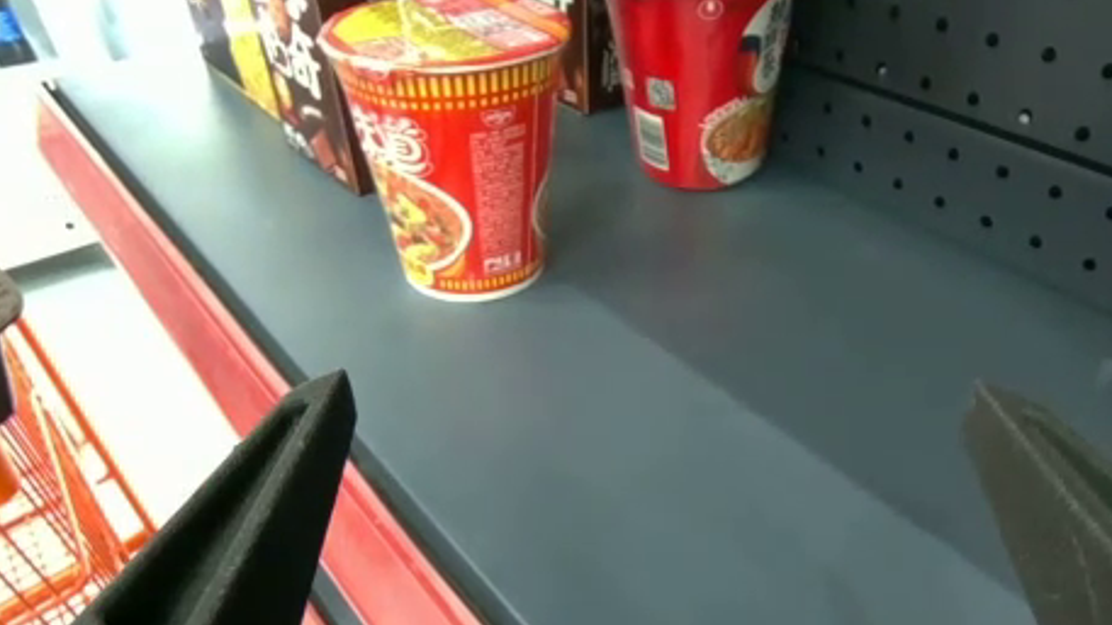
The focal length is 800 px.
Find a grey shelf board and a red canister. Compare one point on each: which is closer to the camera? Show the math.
Grey shelf board: pixel (663, 458), depth ≈ 27.2 cm
Red canister: pixel (699, 37), depth ≈ 36.8 cm
Compare the depths: 27.2 < 36.8
Answer: grey shelf board
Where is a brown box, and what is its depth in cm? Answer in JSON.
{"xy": [283, 35], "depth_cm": 42.2}
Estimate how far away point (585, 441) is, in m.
0.278
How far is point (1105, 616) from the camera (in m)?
0.088
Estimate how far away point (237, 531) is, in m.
0.092
